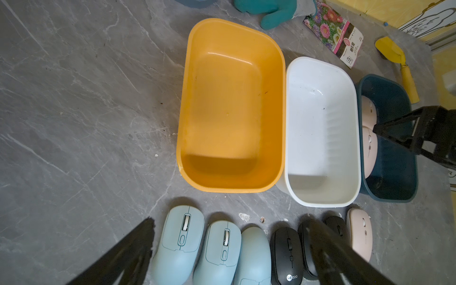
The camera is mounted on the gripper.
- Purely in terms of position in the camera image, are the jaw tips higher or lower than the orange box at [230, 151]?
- lower
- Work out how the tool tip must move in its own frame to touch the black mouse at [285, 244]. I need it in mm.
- right by 97 mm, then down by 190 mm, then forward by 105 mm
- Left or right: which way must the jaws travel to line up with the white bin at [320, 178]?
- right
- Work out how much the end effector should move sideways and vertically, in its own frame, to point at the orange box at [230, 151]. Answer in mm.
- right by 2 mm, then down by 64 mm
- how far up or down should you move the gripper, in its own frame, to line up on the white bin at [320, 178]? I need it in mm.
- down by 138 mm
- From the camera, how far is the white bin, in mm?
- approximately 340 mm
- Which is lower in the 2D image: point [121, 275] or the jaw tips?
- point [121, 275]
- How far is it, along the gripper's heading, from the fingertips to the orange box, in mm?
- approximately 186 mm
